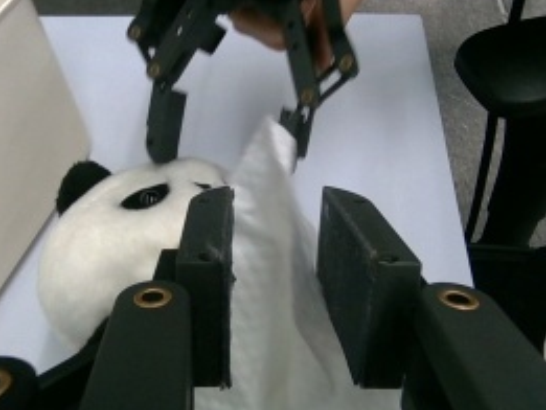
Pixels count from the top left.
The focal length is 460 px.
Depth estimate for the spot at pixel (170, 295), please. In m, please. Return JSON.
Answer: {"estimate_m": 0.070}
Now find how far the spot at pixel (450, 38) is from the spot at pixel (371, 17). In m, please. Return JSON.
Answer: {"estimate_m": 1.148}
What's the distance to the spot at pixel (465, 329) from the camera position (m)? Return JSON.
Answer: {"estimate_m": 0.066}
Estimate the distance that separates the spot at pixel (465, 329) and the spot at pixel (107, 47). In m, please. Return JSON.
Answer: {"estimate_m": 0.442}
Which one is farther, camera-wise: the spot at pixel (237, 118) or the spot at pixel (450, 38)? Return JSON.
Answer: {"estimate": "spot at pixel (450, 38)"}
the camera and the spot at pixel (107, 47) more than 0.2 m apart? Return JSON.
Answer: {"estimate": true}
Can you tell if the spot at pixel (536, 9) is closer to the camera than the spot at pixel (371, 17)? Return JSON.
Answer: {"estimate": false}
